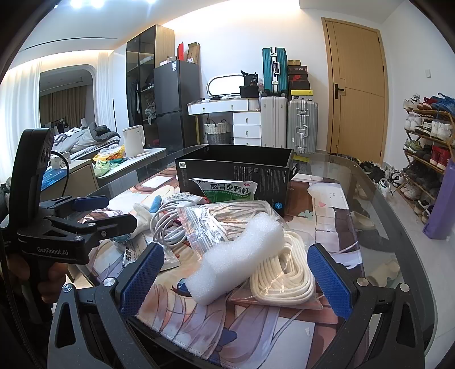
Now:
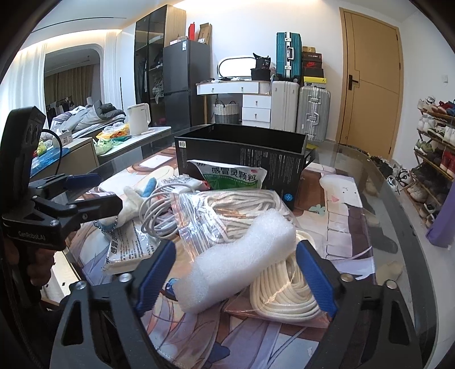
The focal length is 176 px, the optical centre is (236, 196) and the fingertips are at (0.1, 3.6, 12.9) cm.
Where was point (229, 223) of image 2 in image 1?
[229, 228]
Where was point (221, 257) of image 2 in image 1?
[223, 252]
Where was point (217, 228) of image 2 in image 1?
[219, 233]
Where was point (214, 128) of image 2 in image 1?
[209, 148]
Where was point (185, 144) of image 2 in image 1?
[185, 164]
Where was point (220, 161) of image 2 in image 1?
[217, 178]
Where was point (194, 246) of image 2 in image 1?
[201, 248]
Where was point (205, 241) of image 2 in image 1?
[210, 243]
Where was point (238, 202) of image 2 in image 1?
[235, 211]
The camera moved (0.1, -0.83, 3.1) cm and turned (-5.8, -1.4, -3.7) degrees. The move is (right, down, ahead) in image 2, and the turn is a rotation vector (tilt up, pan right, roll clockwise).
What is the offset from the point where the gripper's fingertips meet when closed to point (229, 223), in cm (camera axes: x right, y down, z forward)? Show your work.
Same point in image 1: (229, 228)
Lens distortion: small
Without the rotation = (229, 228) rotated by (5.8, 1.4, 3.7) degrees = (232, 209)
Disparity in y = 209 - 223 = -14 px
Pixels from centre = 209 - 196 = 13 px
Depth = (focal length × move down - pixels from centre × move ahead) / disparity = (176 × (-0.83) - 13 × 3.1) / (-14) = (-146.08 - 40.3) / (-14) = -186.38 / (-14) = 13.3 cm
Right of the camera = (x - centre x) × depth / focal length = (229 - 236) × 13.3 / 176 = -0.5 cm
Down from the camera = (y - centre y) × depth / focal length = (223 - 196) × 13.3 / 176 = 2.0 cm
From the fingertips = (right, down, depth) - fingertips = (-0.5, 2.0, 13.3) - (0.1, 3.6, 12.9) = (-0.6, -1.6, 0.4) cm
Between the fingers? maybe
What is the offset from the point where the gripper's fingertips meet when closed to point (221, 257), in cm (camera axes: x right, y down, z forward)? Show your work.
Same point in image 1: (223, 252)
Lens distortion: small
Without the rotation = (223, 252) rotated by (5.8, 1.4, 3.7) degrees = (225, 232)
Disparity in y = 232 - 257 = -25 px
Pixels from centre = 232 - 196 = 36 px
Depth = (focal length × move down - pixels from centre × move ahead) / disparity = (176 × (-0.83) - 36 × 3.1) / (-25) = (-146.08 - 111.6) / (-25) = -257.68 / (-25) = 10.3 cm
Right of the camera ≈ -0.9 cm
Down from the camera ≈ 3.8 cm
From the fingertips = (right, down, depth) - fingertips = (-0.9, 3.8, 10.3) - (0.1, 3.6, 12.9) = (-1.0, 0.2, -2.6) cm
Between the fingers? maybe
